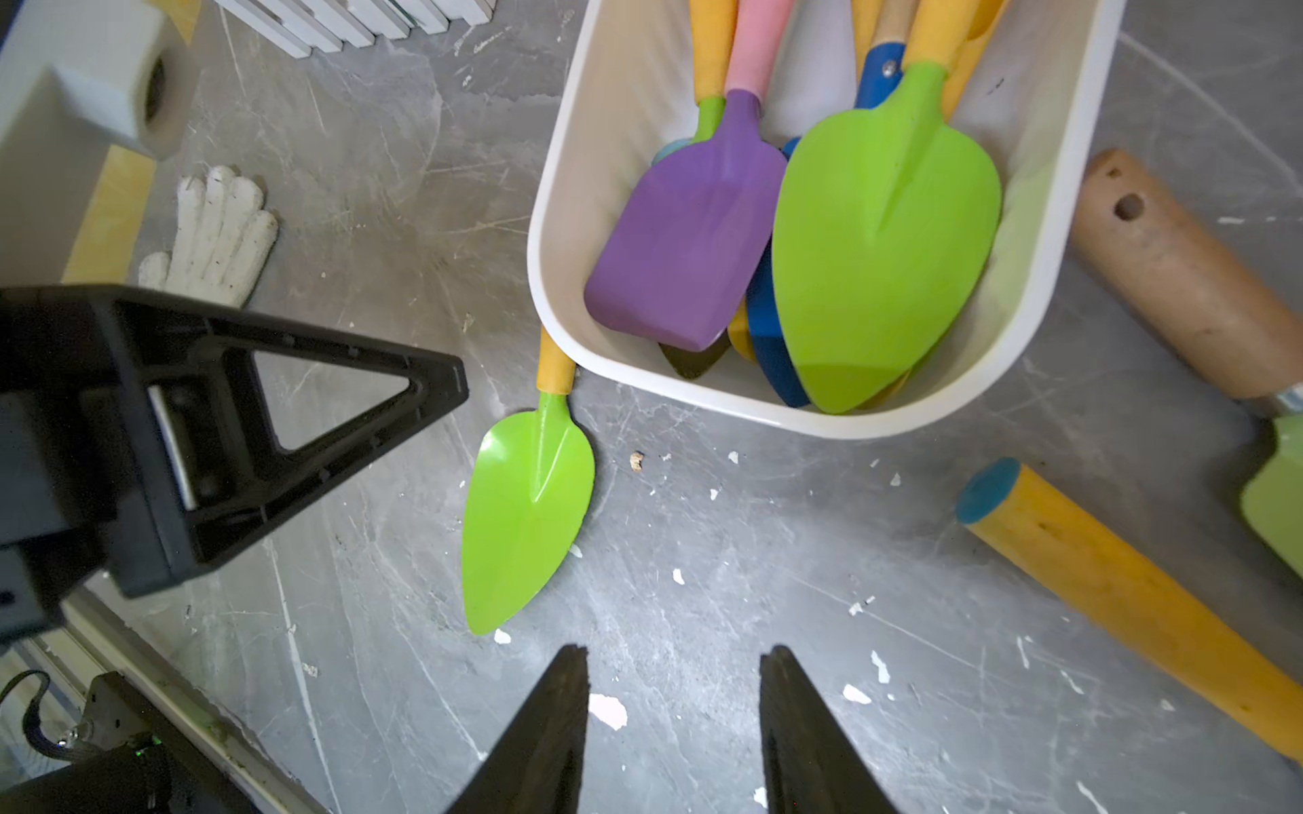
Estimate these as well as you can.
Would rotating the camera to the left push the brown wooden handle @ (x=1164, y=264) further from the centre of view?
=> yes
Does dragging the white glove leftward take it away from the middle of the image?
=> yes
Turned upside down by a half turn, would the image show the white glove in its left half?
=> no
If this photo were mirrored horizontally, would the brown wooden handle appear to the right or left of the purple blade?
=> left
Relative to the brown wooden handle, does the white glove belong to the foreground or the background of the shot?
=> the background
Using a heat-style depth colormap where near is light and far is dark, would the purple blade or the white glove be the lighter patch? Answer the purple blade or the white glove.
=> the purple blade
